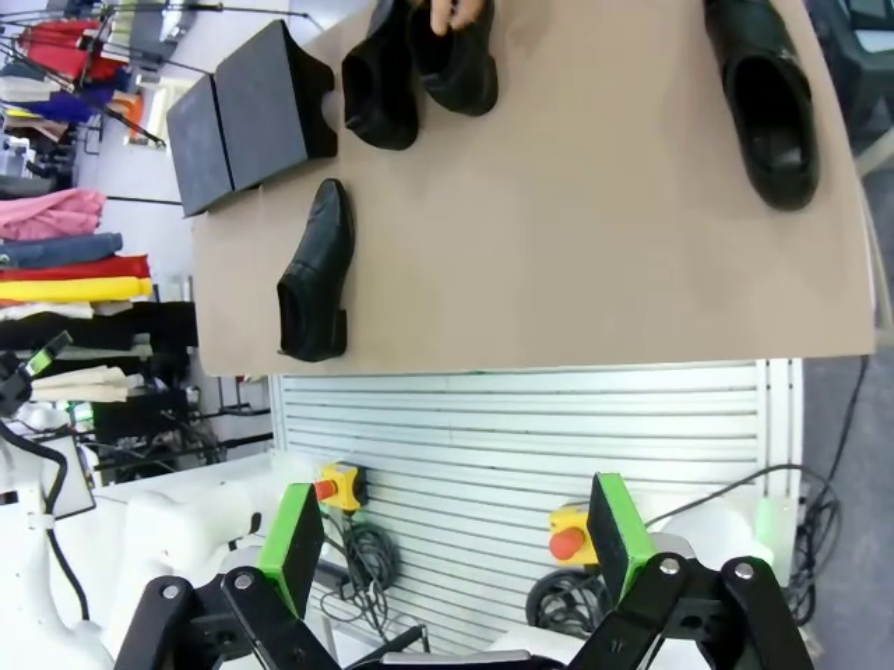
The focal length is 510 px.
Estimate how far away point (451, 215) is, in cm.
62.3
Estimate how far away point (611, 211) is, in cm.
50.1
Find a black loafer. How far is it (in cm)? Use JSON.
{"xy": [764, 83], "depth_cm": 34.4}
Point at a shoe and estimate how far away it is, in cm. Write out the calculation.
Pixel: (309, 289)
Edges: (288, 267), (345, 272)
Span in the image = √((345 - 288)² + (272 - 267)²) = 57 px
Actual span ≈ 8.3 cm
Depth = focal length · actual span / span in the image = 510 · 8.3 / 57 = 74.3 cm
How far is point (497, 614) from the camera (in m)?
0.794
